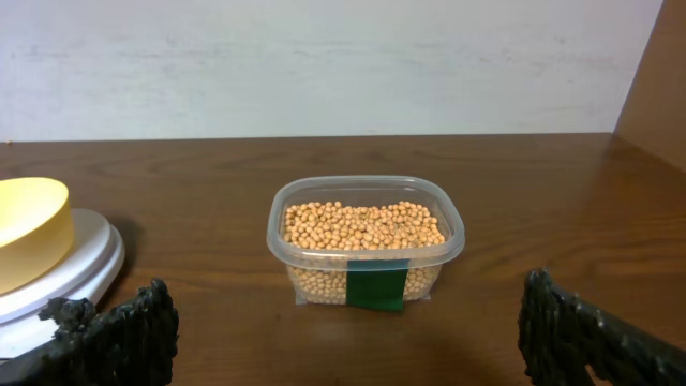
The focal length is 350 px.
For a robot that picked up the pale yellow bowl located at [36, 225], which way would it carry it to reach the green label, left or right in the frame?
right
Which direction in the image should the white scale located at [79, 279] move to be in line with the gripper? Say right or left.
right
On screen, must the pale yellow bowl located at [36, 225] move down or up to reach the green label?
down
